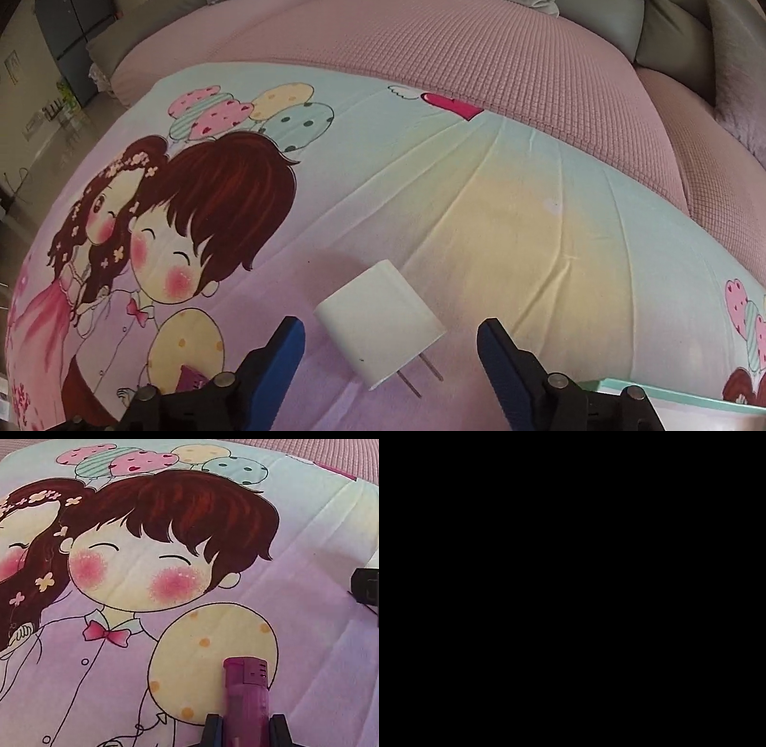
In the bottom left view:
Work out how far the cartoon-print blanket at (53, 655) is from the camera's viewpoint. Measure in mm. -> 138 mm
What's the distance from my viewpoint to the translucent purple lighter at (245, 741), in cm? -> 9.9 cm
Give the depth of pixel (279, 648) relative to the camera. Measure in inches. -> 5.4 in
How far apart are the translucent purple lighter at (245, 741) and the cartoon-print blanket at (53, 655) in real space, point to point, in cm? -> 10.4 cm
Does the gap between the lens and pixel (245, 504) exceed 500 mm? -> no
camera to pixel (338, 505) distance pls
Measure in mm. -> 216 mm
